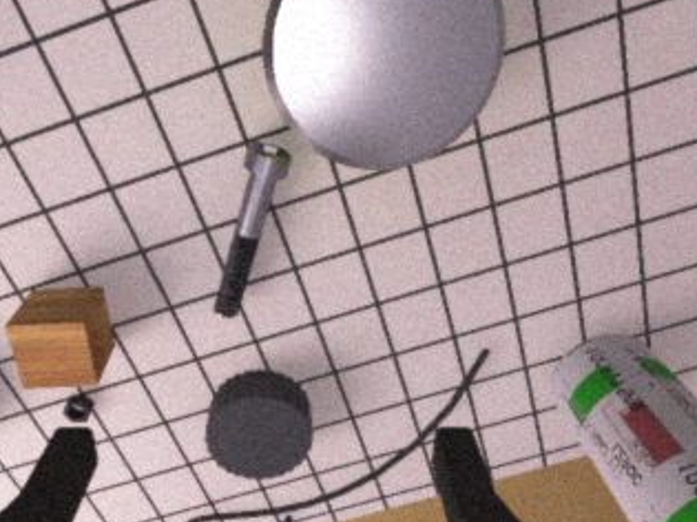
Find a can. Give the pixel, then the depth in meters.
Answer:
(383, 40), 0.214 meters

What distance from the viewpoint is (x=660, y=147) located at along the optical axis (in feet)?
0.915

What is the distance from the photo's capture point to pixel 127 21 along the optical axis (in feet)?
0.769

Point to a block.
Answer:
(60, 337)

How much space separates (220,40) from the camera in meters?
0.241

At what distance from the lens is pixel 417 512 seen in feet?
1.187

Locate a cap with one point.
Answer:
(259,425)

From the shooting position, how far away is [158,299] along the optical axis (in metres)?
0.285

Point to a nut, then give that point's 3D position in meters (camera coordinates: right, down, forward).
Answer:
(82, 403), at (-0.133, 0.072, 0.298)

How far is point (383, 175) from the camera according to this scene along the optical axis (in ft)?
0.890

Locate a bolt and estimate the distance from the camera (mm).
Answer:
[251, 222], 258 mm
